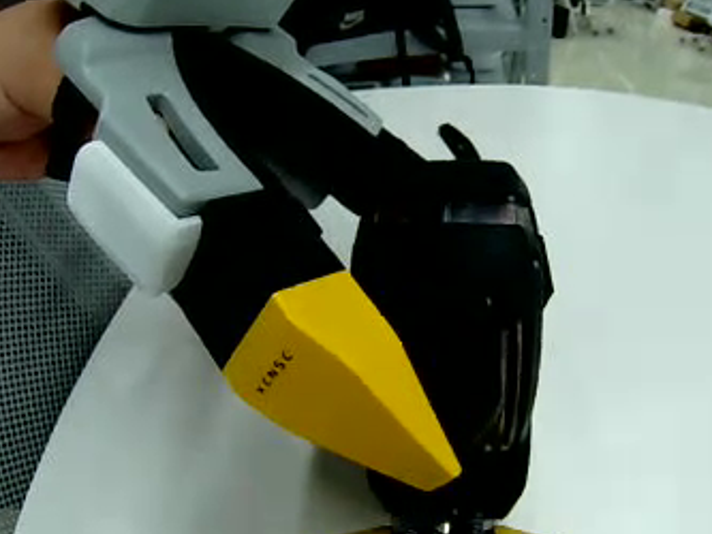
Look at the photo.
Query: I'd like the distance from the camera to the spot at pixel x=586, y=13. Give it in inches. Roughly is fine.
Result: 134 inches
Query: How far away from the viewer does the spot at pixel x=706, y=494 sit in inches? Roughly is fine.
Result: 4 inches
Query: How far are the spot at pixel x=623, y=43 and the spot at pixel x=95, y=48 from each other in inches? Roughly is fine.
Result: 153 inches
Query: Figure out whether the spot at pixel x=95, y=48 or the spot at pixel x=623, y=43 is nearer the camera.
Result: the spot at pixel x=95, y=48
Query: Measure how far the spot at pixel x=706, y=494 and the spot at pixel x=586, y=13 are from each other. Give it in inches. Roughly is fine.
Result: 181 inches
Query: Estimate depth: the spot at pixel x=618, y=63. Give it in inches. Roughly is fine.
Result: 97 inches
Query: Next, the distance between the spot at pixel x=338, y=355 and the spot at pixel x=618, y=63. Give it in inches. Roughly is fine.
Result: 129 inches
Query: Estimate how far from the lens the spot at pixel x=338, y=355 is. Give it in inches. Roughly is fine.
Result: 3 inches
